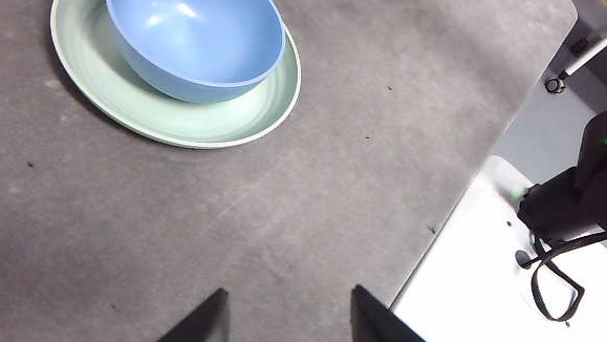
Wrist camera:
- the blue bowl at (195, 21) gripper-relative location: 3.4 in left, then 2.4 in up, then 13.5 in forward
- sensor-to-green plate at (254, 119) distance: 16.0 in
